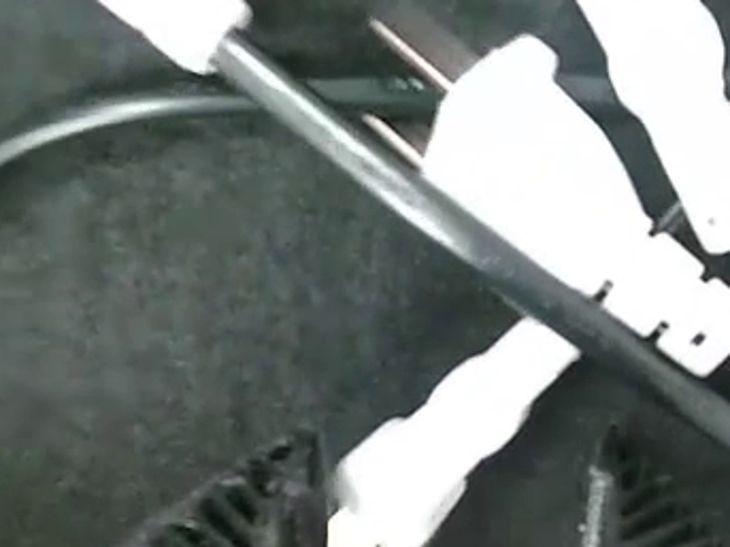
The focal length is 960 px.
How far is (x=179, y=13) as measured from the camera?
4.16 inches

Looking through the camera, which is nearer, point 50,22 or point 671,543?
point 671,543

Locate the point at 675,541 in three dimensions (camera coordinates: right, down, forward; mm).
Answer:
(34, 29, 103)

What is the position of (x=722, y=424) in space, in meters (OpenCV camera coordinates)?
(0.042, 0.018, 0.112)

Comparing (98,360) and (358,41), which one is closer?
(358,41)

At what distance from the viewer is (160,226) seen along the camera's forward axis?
5.14 inches

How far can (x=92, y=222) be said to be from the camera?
132mm

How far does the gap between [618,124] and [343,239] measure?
37 mm

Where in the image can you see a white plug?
(545, 177)

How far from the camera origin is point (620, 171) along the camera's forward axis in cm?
11.2

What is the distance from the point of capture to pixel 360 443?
138 mm

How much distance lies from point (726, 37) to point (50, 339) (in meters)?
0.098

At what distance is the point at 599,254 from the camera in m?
0.110

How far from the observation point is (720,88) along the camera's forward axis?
104mm

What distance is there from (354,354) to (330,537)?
2.5cm

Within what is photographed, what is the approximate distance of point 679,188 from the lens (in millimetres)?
108

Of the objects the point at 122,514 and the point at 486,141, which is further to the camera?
the point at 122,514
